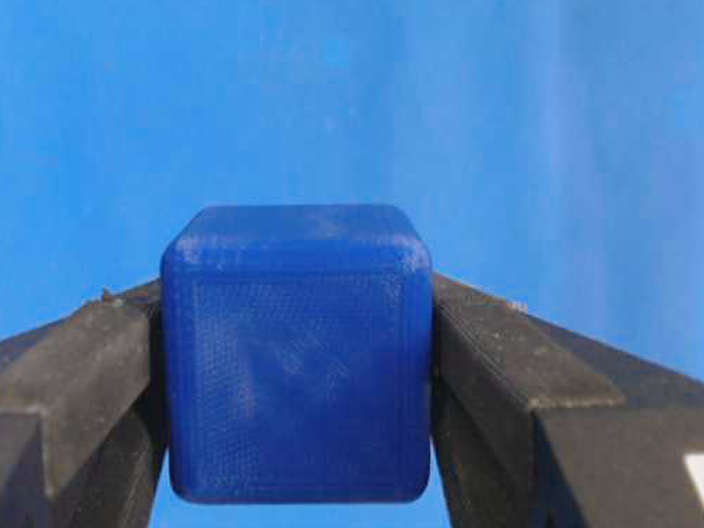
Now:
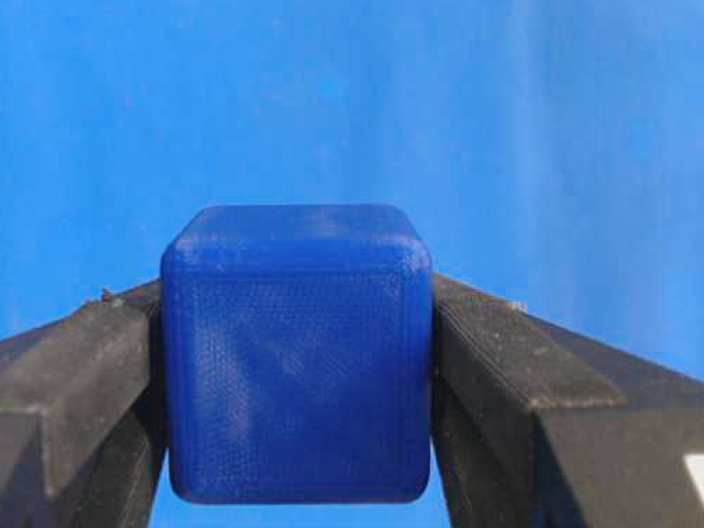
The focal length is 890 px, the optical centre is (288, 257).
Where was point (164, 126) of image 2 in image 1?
[149, 104]
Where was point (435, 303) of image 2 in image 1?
on the gripper
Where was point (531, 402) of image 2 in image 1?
on the gripper
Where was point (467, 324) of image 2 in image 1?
on the gripper
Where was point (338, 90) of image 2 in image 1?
[345, 64]
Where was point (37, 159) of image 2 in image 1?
[7, 142]
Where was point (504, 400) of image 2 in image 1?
on the gripper
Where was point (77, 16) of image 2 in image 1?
out of view
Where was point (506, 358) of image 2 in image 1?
on the gripper
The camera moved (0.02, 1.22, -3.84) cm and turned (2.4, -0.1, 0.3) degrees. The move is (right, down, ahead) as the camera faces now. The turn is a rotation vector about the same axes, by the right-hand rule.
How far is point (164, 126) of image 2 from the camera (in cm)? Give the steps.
In image 1: (149, 104)
Lens distortion: small
Corrected for the turn = (149, 104) rotated by (-2.4, 0.1, -0.3) degrees = (151, 143)
Parallax in y = 143 − 126 = 17 px
Pixels from centre = 143 − 257 = -114 px
Depth = (focal length × move down − pixels from centre × move ahead) / parallax = (890 × 1.22 − (-114) × (-3.84)) / 17 = (1085.8 − 437.76) / 17 = 648.04 / 17 = 38.1 cm
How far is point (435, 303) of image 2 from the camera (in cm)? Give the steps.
In image 1: it moves with the camera, so can't triangulate
Depth by eye ≈ 13.7 cm
